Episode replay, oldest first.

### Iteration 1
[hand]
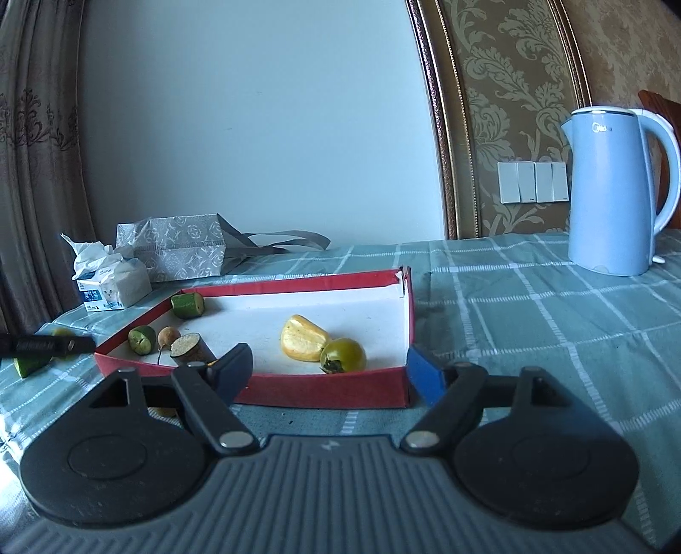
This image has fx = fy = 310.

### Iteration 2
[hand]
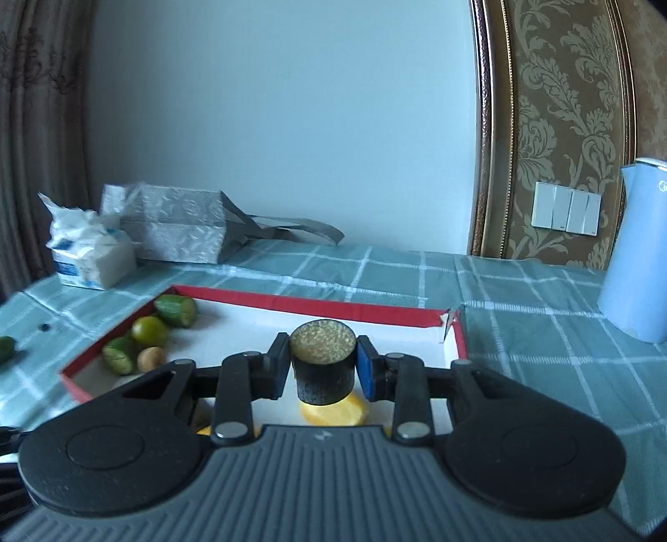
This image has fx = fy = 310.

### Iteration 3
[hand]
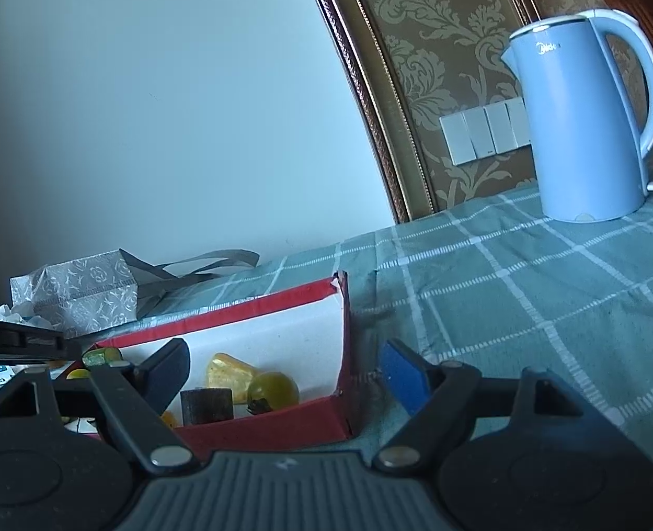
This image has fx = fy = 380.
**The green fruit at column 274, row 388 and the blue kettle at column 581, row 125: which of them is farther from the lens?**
the blue kettle

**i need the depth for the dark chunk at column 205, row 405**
22 cm

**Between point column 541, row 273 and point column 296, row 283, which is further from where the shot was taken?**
point column 296, row 283

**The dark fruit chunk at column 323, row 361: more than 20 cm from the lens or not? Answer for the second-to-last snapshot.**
no

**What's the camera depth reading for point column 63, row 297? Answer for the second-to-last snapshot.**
37 cm

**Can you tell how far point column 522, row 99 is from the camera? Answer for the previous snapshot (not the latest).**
44 cm

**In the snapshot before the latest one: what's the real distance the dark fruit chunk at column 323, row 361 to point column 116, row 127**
109 cm

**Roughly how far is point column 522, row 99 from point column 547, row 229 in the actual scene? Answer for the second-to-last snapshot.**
27 cm

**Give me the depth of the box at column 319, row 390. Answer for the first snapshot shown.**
20 cm

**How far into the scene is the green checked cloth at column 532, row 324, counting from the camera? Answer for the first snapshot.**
26 cm

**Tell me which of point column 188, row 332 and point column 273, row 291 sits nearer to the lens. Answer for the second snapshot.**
point column 188, row 332

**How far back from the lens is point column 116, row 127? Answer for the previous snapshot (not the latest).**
80 cm

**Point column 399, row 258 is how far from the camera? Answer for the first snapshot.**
53 cm

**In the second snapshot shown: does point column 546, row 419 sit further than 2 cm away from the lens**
yes

